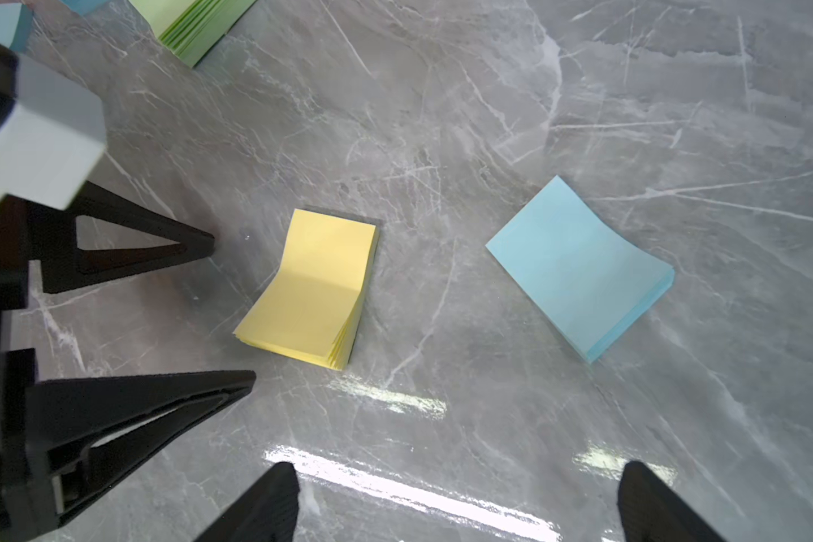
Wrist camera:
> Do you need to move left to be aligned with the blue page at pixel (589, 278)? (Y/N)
N
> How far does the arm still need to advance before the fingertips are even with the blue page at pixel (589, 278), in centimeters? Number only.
10.2
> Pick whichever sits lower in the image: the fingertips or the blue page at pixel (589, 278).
the fingertips
